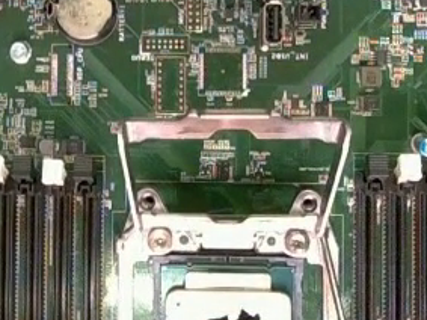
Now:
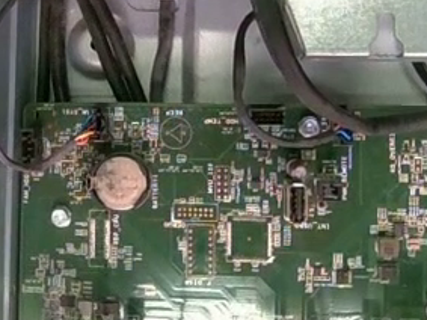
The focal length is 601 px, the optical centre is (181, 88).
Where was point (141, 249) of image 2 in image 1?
[106, 85]
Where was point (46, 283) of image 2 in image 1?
[4, 123]
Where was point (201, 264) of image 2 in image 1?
[171, 99]
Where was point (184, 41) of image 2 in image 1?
out of view
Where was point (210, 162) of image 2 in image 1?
out of view
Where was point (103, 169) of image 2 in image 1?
out of view
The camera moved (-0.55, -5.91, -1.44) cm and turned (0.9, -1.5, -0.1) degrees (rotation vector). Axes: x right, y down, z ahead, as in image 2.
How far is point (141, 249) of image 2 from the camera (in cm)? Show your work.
Match in image 1: (106, 85)
Lens distortion: small
With the camera's turn undone = (106, 85) rotated by (-0.9, 1.5, 0.1) degrees = (122, 94)
Shift in y = 94 - 249 = -155 px
Pixels from centre = 94 - 88 = 6 px
Depth = (focal length × move down - pixels from centre × move ahead) / shift = (601 × (-5.91) - 6 × (-1.44)) / (-155) = (-3551.91 - (-8.64)) / (-155) = -3543.27 / (-155) = 22.9 cm
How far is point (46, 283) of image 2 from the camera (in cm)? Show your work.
Match in image 1: (4, 123)
Lens distortion: small
With the camera's turn undone = (4, 123) rotated by (-0.9, 1.5, 0.1) degrees = (21, 132)
Shift in y = 132 - 283 = -151 px
Pixels from centre = 132 - 88 = 44 px
Depth = (focal length × move down - pixels from centre × move ahead) / shift = (601 × (-5.91) - 44 × (-1.44)) / (-151) = (-3551.91 - (-63.36)) / (-151) = -3488.55 / (-151) = 23.1 cm
